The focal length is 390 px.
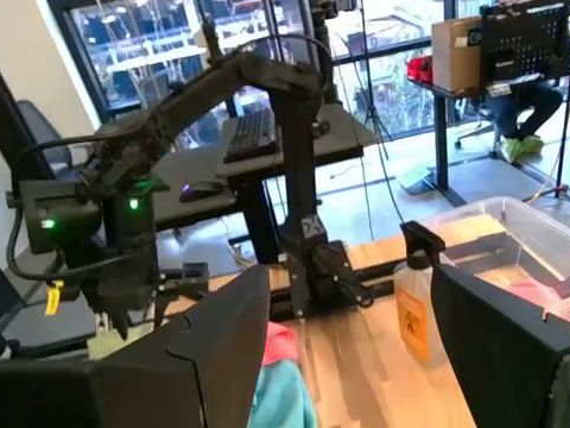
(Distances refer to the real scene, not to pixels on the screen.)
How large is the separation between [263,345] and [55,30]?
377.5 centimetres

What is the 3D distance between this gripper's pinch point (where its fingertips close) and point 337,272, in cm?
59.9

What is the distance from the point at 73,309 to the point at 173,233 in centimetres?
86.1

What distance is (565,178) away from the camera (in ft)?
8.265

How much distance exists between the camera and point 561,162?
2230 millimetres

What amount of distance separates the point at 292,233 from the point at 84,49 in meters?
3.423

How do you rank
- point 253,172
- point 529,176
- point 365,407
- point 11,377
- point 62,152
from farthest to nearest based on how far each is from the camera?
1. point 62,152
2. point 529,176
3. point 253,172
4. point 365,407
5. point 11,377

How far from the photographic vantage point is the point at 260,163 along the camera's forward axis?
1080 mm

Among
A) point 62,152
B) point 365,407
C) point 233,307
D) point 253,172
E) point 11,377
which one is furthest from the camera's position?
point 62,152

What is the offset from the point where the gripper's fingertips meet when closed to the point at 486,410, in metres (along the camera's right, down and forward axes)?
(0.021, 0.022, -0.033)

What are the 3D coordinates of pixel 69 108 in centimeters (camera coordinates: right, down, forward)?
(-173.6, -85.2, 326.5)

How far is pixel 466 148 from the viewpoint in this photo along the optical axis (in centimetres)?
328.4

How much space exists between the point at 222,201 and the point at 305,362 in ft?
2.026

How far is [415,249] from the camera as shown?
482mm

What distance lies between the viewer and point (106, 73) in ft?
11.160

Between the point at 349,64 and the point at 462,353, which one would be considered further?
the point at 349,64

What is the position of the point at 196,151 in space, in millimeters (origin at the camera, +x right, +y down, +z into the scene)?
(-339, -242, 1532)

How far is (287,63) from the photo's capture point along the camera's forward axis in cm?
53.1

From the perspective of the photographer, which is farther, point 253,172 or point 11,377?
point 253,172

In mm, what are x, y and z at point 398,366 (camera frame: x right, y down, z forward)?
(170, 228, 561)

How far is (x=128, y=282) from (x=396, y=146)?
11.132 ft

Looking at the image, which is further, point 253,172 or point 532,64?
point 532,64

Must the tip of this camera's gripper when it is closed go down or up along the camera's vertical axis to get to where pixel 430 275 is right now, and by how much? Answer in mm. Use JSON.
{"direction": "down", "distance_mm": 61}

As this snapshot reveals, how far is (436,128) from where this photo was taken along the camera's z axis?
2595 millimetres

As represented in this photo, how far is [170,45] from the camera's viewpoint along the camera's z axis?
333.1cm

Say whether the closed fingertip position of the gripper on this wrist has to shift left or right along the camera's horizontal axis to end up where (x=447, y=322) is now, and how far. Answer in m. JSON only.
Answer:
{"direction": "right", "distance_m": 0.019}

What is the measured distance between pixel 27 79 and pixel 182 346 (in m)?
3.810
